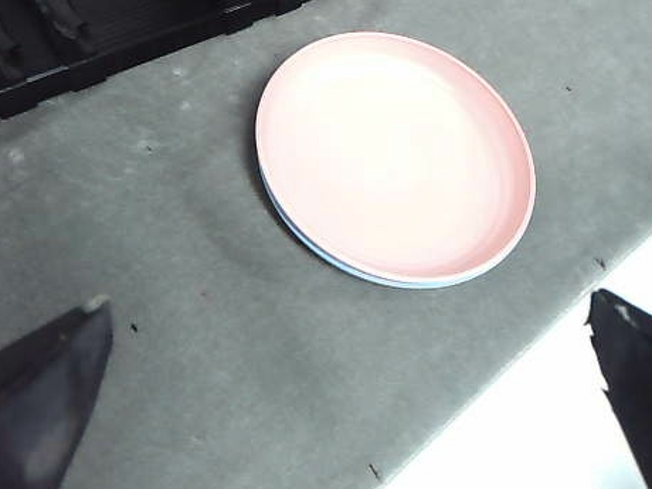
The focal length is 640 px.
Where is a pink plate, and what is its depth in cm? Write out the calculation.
Location: (396, 165)
Opposite edges: (274, 74), (514, 245)
Span in pixels = √((514 - 274)² + (245 - 74)²) = 295 px
Actual span ≈ 20.1 cm
Distance = focal length × actual span / span in pixels = 640 × 20.1 / 295 = 43.6 cm
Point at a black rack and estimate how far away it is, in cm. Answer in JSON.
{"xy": [24, 30], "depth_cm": 45.5}
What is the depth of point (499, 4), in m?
0.594
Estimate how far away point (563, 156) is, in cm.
51.6
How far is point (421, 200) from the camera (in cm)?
45.7
